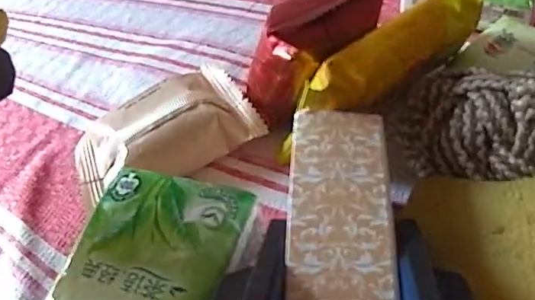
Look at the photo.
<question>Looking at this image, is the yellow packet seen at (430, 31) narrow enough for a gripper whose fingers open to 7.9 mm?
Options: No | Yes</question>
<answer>No</answer>
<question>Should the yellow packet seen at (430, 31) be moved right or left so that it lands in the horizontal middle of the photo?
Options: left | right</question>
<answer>left</answer>
